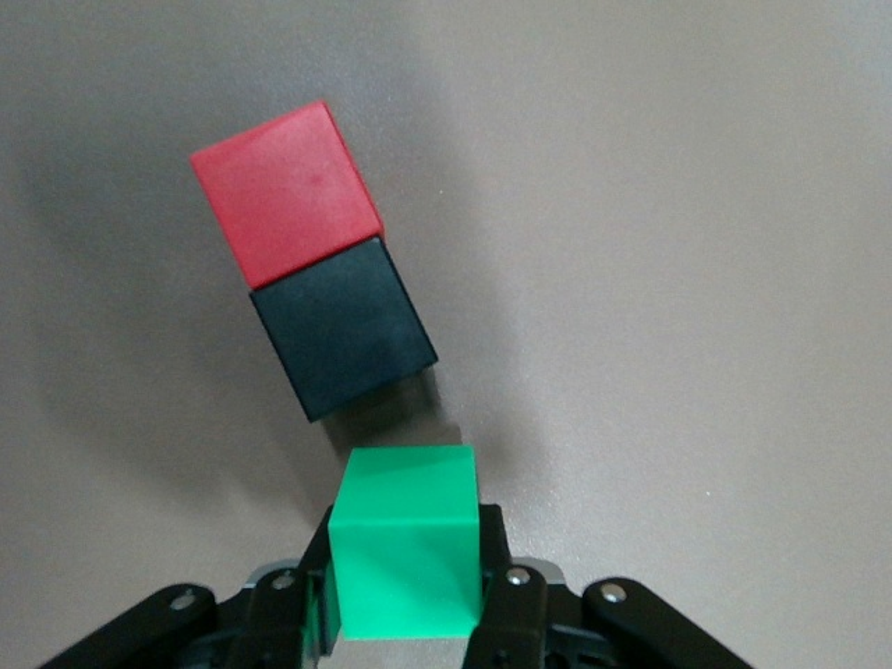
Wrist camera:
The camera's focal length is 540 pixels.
Ignore everything else; how wide is the black cube at pixel (343, 328)?
=> 3.3 cm.
Looking at the red cube at pixel (286, 188), how wide is it?
=> 3.4 cm.
What's your best estimate of how long the green cube at pixel (406, 556) is?
=> 4.9 cm.
Is the green cube at pixel (406, 556) small enough across to fit a 7.9 cm opening?
=> Yes.
